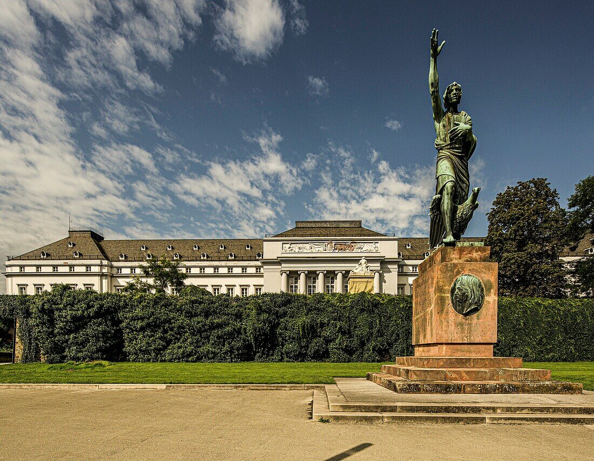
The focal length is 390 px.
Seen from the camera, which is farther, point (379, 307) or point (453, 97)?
point (379, 307)

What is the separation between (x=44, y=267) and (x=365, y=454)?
81774mm

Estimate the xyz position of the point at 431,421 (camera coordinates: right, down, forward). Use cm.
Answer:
(216, 308, 625)

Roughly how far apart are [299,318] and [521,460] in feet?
64.5

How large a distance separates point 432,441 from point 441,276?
3.88 m

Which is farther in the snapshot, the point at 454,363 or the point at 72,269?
the point at 72,269

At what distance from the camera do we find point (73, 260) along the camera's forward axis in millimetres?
72375

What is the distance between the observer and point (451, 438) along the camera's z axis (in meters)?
5.52

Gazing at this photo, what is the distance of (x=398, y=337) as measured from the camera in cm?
2325

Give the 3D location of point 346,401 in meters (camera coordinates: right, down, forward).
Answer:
(0.91, 3.13, 7.08)

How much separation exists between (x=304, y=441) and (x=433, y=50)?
9233 millimetres

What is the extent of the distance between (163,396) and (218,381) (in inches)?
101

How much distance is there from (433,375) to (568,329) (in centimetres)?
2116

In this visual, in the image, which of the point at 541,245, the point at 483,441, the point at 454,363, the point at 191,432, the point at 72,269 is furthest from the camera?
the point at 72,269

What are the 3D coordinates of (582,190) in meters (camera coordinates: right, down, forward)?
(24.26, -3.40, 32.97)

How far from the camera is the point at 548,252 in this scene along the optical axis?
34969 mm

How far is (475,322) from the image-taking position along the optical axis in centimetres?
828

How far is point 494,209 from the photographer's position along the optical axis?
126ft

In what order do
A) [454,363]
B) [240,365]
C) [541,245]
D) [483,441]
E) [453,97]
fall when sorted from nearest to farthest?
[483,441], [454,363], [453,97], [240,365], [541,245]

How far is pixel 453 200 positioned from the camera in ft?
30.9

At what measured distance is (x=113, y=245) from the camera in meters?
78.8

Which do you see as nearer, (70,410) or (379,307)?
(70,410)

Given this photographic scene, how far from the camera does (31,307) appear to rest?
2411 cm
